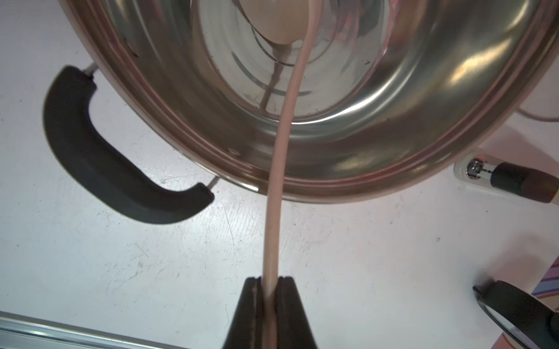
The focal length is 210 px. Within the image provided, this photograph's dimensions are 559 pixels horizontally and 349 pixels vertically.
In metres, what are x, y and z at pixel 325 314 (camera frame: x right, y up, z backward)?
(0.065, -0.183, -0.307)

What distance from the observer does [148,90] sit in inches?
4.26

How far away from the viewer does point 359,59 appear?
0.213 metres

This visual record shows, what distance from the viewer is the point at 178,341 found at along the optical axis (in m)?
0.287

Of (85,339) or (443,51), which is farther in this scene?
(85,339)

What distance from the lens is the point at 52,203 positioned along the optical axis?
0.719 feet

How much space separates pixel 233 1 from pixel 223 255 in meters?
0.250

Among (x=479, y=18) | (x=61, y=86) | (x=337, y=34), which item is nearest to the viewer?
(x=61, y=86)

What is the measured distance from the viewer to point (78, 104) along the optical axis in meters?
0.096

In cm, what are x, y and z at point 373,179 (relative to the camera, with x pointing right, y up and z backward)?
(5.6, -0.2, -12.9)

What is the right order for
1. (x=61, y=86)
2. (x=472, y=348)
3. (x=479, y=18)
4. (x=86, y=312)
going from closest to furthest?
1. (x=61, y=86)
2. (x=479, y=18)
3. (x=86, y=312)
4. (x=472, y=348)

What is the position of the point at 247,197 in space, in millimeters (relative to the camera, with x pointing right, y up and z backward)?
(-37, -24, -245)

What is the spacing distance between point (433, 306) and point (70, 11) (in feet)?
1.551

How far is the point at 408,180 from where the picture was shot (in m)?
0.126

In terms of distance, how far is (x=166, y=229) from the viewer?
0.243 m

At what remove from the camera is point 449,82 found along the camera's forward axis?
5.95 inches

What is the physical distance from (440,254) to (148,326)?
0.400 m

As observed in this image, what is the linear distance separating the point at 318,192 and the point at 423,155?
0.071 meters

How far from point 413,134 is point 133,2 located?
7.71 inches

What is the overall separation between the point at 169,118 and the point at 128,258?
215mm

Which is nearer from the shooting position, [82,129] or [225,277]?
[82,129]

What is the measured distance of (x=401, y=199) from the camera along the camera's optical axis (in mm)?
272

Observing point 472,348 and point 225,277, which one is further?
point 472,348
